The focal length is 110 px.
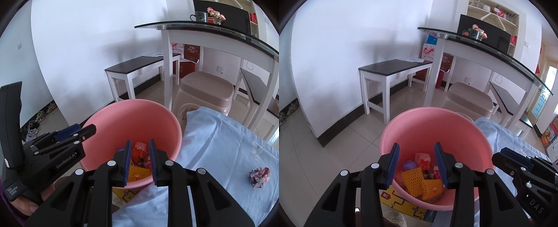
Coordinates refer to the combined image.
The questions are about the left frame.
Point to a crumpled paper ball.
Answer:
(259, 175)

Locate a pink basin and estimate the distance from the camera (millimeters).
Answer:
(132, 119), 320 millimeters

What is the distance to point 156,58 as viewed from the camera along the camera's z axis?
963 millimetres

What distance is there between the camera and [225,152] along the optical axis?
0.171 metres

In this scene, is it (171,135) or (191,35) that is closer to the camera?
(171,135)

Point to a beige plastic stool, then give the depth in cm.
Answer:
(206, 87), 41.0 cm

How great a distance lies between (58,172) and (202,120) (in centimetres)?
29.0

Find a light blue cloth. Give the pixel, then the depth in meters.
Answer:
(218, 143), 0.193 meters

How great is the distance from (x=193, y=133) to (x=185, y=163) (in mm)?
73

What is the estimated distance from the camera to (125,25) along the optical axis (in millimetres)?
806

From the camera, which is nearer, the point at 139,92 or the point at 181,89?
the point at 181,89

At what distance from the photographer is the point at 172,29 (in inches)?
15.13

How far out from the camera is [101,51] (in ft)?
2.574

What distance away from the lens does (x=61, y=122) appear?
3.687ft

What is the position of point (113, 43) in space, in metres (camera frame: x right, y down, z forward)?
(-0.250, -0.672, 0.821)

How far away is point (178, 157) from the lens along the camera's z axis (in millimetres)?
184

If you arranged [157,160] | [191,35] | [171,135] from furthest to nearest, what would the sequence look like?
1. [191,35]
2. [171,135]
3. [157,160]

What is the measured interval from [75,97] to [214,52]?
182.9 centimetres

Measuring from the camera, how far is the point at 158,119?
271mm

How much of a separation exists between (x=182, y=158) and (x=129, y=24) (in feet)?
4.029

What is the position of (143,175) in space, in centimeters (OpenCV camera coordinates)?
(1.2, 17.7, 27.9)
